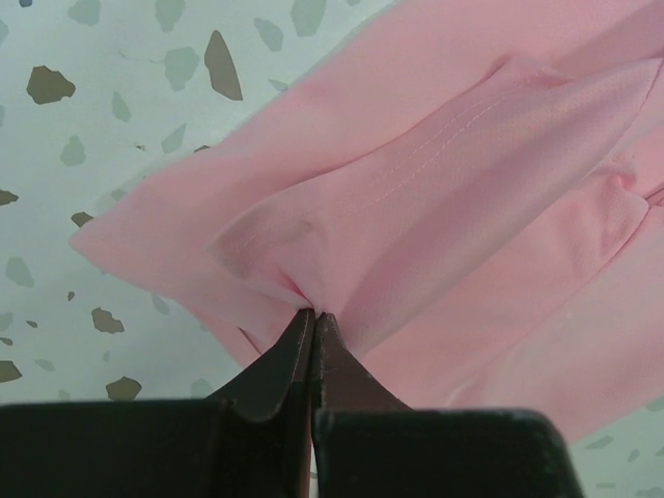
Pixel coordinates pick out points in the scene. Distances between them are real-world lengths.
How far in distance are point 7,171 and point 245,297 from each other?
0.119 metres

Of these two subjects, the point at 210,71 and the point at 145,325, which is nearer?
the point at 210,71

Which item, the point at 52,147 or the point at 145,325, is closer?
the point at 52,147

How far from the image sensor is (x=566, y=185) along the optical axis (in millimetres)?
162

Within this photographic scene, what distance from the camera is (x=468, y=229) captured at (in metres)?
0.161

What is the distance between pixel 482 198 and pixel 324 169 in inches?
2.62

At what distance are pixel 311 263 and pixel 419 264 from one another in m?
0.044

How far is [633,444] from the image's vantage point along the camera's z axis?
0.723 feet

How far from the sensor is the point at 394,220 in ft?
0.555

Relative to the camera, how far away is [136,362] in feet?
0.672

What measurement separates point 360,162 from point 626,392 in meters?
0.175

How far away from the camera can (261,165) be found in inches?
6.71

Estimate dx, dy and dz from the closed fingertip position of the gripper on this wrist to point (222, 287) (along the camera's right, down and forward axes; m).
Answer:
(-0.044, -0.009, 0.032)

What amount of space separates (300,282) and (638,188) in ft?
0.508

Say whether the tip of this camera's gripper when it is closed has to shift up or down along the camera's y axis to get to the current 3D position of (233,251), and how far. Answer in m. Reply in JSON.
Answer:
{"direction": "up", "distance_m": 0.025}

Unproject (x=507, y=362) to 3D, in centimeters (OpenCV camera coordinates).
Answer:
(8.2, 5.3, 19.5)

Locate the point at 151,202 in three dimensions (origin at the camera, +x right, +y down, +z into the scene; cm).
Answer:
(-7.9, -2.1, 17.1)

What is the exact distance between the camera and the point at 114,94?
169mm

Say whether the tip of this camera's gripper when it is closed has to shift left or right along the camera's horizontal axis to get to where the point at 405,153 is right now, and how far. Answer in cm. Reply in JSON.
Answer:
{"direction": "right", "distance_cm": 3.6}

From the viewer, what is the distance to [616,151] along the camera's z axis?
0.170 metres

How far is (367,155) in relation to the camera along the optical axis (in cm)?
17.2

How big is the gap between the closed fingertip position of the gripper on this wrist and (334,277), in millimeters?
24

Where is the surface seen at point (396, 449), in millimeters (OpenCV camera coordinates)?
(5, 15, 31)

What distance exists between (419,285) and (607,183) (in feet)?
0.315

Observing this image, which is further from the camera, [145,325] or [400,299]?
[145,325]
